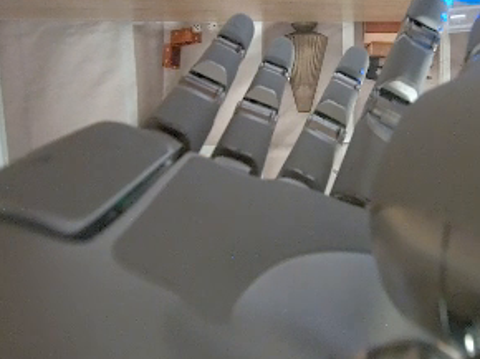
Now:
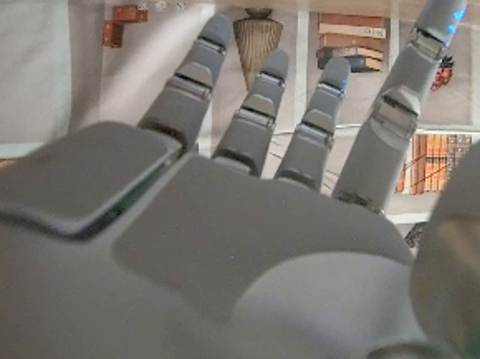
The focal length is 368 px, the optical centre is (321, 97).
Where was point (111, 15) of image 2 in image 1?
[170, 39]
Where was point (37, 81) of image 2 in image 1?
[109, 102]
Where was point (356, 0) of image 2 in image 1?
[399, 7]
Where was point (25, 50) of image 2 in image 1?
[99, 75]
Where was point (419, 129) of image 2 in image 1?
hidden
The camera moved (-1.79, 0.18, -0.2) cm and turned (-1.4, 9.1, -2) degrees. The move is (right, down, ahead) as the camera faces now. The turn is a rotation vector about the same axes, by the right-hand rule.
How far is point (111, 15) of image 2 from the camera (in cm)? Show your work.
In image 1: (170, 39)
Lens distortion: small, but non-square pixels can throw off triangulation
Depth ≈ 50.9 cm
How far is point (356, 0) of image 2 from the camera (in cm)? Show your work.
In image 1: (399, 7)
Lens distortion: small, but non-square pixels can throw off triangulation
Depth ≈ 49.5 cm
